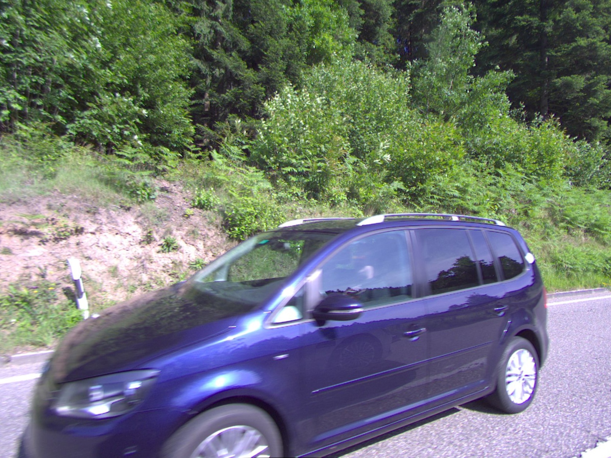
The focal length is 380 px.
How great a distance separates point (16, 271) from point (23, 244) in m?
0.58

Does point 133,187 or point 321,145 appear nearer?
point 133,187

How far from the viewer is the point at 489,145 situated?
735 inches

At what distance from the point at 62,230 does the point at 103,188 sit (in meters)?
1.07

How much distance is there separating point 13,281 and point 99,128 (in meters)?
5.22

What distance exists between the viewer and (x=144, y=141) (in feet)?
35.3

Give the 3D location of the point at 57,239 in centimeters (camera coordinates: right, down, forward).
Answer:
(-386, 15, 572)

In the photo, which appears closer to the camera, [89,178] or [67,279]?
[67,279]

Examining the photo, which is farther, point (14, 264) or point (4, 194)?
point (4, 194)

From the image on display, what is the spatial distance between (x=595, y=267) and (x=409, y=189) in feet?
19.7

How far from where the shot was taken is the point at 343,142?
10.2 m

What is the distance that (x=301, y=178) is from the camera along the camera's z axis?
30.7 feet

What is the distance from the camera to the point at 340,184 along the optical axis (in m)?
10.4

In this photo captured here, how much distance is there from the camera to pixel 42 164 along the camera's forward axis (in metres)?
6.69

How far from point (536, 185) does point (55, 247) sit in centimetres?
1536

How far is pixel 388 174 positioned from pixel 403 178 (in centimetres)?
93

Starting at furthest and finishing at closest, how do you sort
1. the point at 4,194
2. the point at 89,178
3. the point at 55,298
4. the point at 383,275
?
the point at 89,178 > the point at 4,194 > the point at 55,298 > the point at 383,275

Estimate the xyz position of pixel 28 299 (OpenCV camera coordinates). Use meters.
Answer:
(-3.53, 0.86, 4.66)

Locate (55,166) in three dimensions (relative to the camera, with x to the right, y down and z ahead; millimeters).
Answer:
(-4740, -1143, 6968)

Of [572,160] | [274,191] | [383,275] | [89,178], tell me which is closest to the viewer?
[383,275]

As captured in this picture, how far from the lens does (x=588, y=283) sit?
1097 cm

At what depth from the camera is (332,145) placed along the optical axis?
9.99m

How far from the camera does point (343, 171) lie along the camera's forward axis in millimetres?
10561
